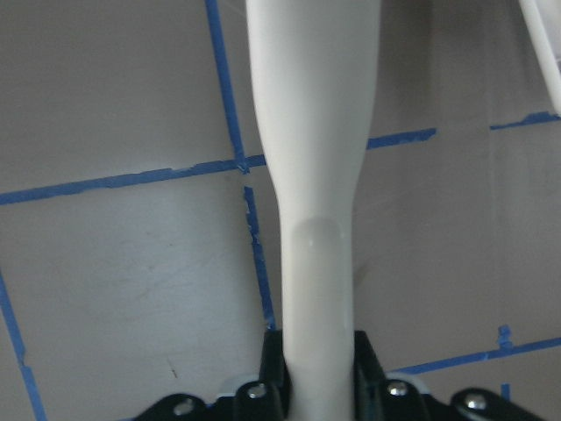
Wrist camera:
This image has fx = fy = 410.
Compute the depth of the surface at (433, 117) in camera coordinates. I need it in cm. Approximately 37.8 cm.
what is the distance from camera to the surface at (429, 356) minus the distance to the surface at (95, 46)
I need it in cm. Approximately 8.3 cm.
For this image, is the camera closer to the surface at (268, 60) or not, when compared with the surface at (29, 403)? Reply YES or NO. YES.
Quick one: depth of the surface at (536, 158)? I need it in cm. Approximately 39.4 cm.
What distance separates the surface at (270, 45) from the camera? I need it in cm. Approximately 12.5 cm.
